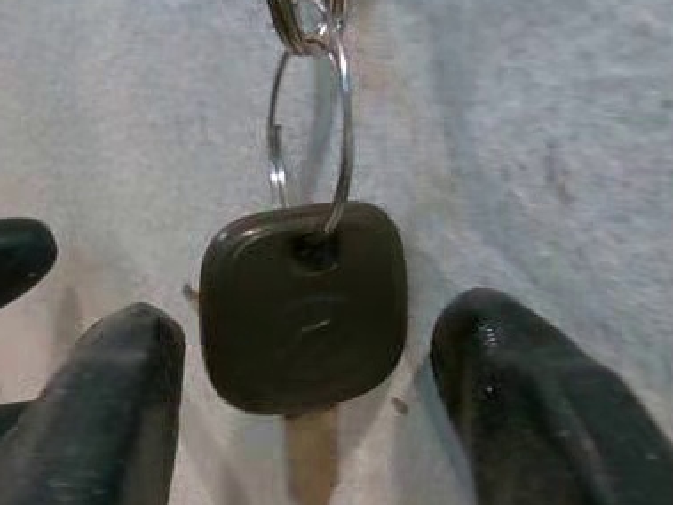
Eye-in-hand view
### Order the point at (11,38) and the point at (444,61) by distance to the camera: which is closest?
the point at (444,61)

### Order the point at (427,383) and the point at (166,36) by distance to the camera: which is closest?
the point at (427,383)

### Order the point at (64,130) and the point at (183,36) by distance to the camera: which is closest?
the point at (183,36)

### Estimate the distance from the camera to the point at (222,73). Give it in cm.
14.2 cm

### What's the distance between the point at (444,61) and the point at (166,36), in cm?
7.1 cm

